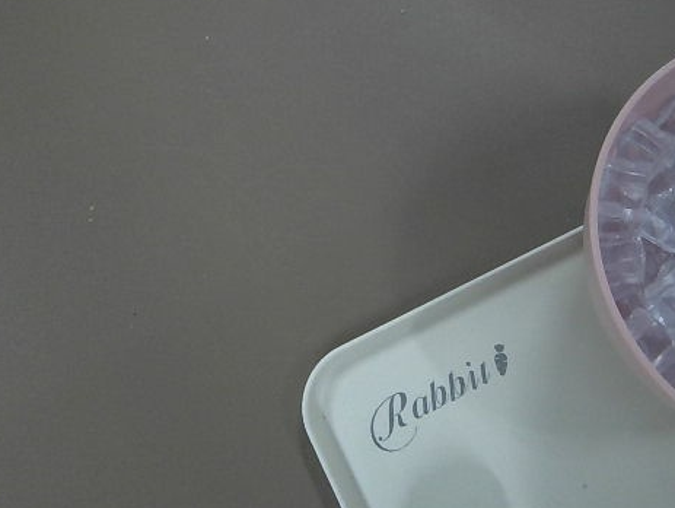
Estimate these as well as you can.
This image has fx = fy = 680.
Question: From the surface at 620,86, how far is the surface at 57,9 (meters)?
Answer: 0.36 meters

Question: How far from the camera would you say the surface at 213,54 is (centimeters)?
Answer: 43 centimeters

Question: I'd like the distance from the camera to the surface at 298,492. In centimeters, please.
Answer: 36 centimeters

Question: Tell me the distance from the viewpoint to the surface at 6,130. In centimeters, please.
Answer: 42 centimeters

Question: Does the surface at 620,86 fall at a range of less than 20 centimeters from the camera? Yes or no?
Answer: no

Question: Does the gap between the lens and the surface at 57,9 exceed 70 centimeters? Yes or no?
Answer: no

